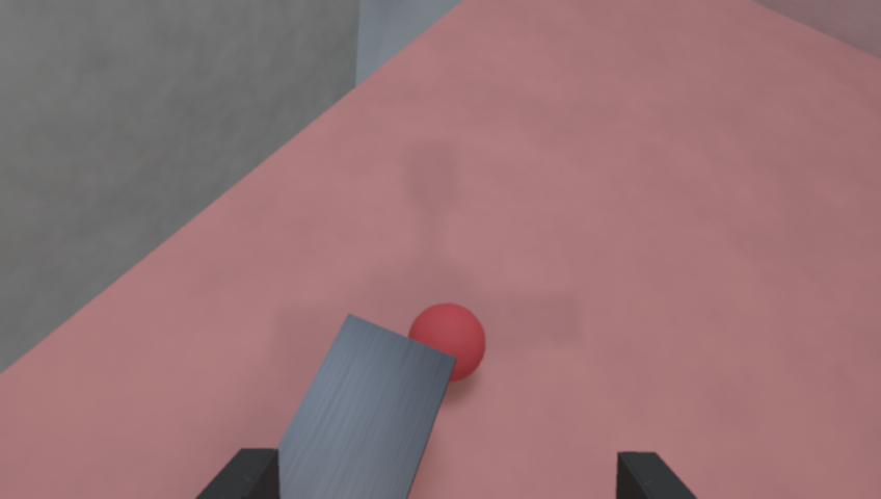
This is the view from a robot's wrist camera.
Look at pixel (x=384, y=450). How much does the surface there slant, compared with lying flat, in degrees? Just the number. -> 0
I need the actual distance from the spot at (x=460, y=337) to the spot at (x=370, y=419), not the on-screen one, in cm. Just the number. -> 7.8
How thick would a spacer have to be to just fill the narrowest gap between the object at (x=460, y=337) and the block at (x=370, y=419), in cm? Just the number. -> 1.1
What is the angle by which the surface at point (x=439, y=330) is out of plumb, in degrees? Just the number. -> 69
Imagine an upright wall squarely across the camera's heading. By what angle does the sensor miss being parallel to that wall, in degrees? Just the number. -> 54
